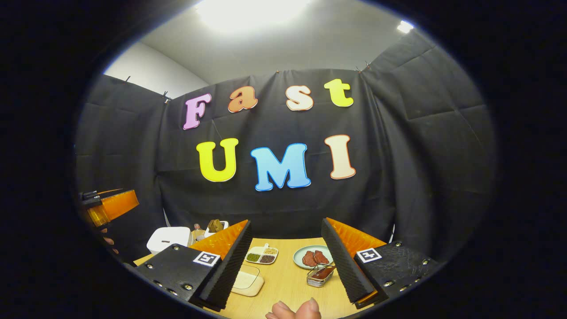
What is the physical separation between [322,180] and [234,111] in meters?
0.79

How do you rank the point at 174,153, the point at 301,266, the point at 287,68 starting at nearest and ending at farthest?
the point at 301,266, the point at 174,153, the point at 287,68

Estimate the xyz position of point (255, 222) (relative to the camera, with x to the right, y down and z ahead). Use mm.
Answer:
(-190, 454, 860)

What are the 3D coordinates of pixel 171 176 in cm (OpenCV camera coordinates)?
(-88.2, 12.1, 85.0)

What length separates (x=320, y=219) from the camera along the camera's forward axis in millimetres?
837

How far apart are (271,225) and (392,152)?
939 mm

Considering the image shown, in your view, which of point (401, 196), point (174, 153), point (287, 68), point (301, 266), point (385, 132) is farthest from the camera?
point (287, 68)

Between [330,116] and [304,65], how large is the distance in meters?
2.36

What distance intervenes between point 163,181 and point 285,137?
1016mm

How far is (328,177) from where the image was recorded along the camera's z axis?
851mm

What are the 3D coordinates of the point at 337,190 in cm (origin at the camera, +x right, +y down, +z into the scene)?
(33.2, 19.9, 83.9)

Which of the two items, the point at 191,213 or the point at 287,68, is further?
the point at 287,68

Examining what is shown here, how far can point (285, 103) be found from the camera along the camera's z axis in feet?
2.92

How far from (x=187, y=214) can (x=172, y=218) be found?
0.16 meters

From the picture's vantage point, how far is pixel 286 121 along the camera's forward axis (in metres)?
0.88

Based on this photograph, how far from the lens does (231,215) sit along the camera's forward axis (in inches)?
33.96

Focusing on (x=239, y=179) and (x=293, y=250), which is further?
(x=239, y=179)

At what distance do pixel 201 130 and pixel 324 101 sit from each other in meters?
0.90

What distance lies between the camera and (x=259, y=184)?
0.87m

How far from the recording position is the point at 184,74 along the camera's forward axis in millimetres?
1723

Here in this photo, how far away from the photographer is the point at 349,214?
80.5cm

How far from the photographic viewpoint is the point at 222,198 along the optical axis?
0.87 m
